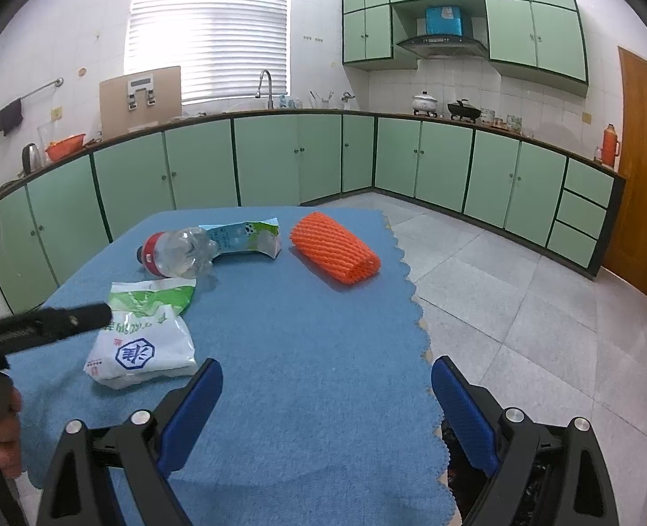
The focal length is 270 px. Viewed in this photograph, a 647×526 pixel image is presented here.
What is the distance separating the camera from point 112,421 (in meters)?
0.142

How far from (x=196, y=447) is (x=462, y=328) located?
102.0 cm

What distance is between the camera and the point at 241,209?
55.2 centimetres

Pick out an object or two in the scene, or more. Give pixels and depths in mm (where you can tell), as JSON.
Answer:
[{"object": "orange foam net sleeve", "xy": [336, 251]}, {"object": "worktop", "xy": [309, 380], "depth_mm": 196}, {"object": "flattened carton", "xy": [247, 240], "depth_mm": 352}]

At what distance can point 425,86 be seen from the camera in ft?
7.194

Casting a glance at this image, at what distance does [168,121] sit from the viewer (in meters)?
1.340

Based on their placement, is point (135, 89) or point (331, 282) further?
point (135, 89)

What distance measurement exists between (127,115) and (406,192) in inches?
88.36

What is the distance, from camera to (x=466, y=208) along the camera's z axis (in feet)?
6.252

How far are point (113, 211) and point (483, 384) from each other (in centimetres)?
186.6

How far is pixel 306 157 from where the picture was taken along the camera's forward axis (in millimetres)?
1911

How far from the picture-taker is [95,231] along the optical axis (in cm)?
111.3

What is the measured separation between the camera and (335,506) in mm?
110

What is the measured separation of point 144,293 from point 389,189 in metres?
2.435

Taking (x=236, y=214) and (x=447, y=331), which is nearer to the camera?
(x=236, y=214)

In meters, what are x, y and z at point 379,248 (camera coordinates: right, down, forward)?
(0.077, -0.021, 0.374)

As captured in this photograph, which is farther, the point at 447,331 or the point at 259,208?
the point at 447,331

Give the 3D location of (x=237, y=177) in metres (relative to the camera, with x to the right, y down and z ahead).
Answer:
(-0.547, -0.553, 1.632)
